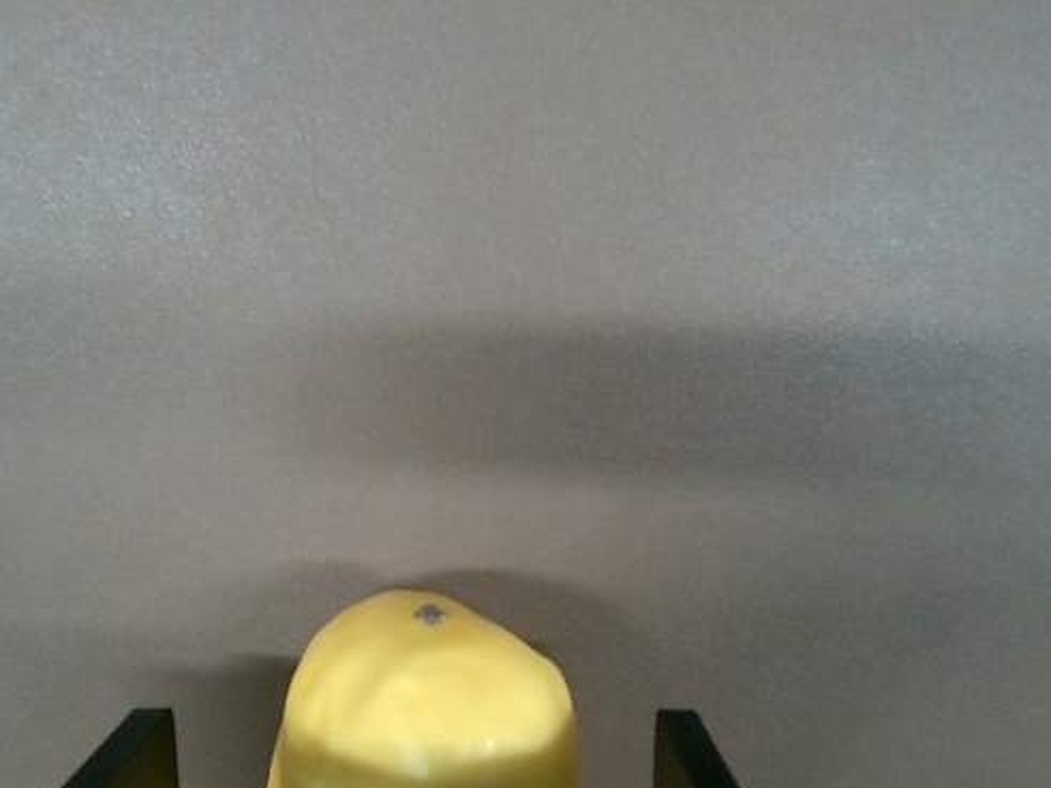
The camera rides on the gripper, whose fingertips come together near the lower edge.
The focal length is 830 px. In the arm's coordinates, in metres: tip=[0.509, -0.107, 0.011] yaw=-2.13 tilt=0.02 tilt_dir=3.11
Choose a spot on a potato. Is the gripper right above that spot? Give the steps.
Potato: at (420, 786)
Spot straight below the gripper: (416, 766)
Gap right in the image ≈ 0.003 m
Gap up in the image ≈ 0.011 m (as if seen from straight overhead; perspective puts the point's pixel below the landing spot)
Image right, in the arm's axes = (cos(yaw), sin(yaw)) = (cos(-2.13), sin(-2.13)) = (-0.531, -0.848)
Image up, in the arm's axes = (-sin(yaw), cos(yaw)) = (0.848, -0.531)
Move = gap right × image right + gap up × image up = 0.003 × (-0.531, -0.848) + 0.011 × (0.848, -0.531) = (0.008, -0.008) m
New position = tip + move = (0.509, -0.107) + (0.008, -0.008) = (0.517, -0.115) m
Distance to move = √(0.008² + (-0.008)²) = 0.011 m
Lined up (within 0.02 m)? 0.011 < 0.02, so yes
